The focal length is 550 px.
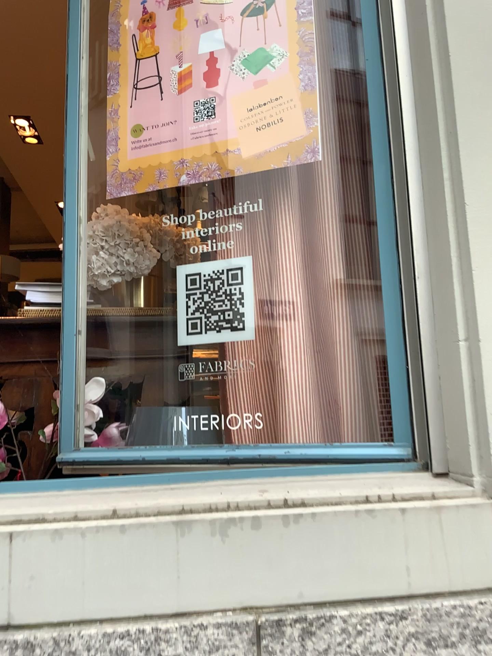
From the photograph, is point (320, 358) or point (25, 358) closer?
point (320, 358)

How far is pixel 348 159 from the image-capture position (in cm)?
156

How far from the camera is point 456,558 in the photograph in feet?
2.95

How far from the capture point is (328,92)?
5.08 feet

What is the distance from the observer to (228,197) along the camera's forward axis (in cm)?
150

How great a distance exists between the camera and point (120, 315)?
1726 mm

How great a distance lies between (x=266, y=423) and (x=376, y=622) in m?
0.62

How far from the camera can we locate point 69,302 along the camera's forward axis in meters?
1.65

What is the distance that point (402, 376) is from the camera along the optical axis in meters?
1.12

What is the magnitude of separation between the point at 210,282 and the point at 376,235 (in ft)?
1.39

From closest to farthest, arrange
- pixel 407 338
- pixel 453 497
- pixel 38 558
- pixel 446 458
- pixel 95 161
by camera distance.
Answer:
pixel 38 558 < pixel 453 497 < pixel 446 458 < pixel 407 338 < pixel 95 161

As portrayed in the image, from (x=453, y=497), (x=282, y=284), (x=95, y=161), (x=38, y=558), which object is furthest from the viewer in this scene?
(x=95, y=161)

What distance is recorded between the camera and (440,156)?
1.05 metres

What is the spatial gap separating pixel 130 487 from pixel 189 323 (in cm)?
52

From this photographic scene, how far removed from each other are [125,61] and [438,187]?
99cm

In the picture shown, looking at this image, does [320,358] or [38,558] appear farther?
[320,358]

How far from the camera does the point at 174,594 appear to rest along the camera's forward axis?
84cm

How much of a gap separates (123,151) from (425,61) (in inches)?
31.9

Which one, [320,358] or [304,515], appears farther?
[320,358]

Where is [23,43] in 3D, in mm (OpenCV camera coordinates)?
(-1389, -1737, 3428)

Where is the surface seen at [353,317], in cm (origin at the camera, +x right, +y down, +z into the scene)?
(29, -1, 144)

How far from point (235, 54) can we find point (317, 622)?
4.32 feet

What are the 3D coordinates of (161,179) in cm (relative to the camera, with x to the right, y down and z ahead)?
(-22, -38, 147)
